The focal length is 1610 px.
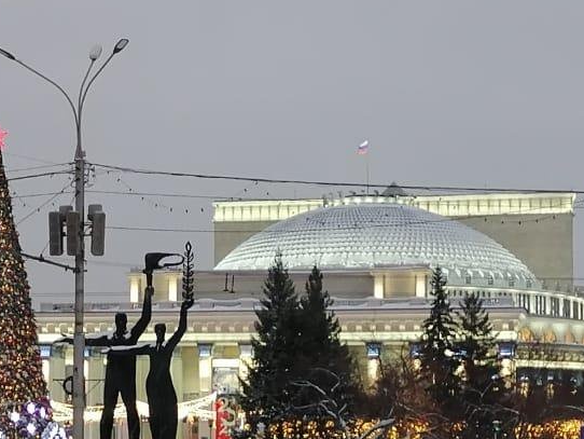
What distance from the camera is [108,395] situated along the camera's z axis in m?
45.8

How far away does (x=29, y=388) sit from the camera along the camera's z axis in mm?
47071

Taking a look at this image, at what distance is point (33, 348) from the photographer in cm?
4765

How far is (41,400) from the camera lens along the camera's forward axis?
47.3 meters

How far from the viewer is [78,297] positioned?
3963cm

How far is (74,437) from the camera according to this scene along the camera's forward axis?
39.1 metres

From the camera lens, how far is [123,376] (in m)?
46.0
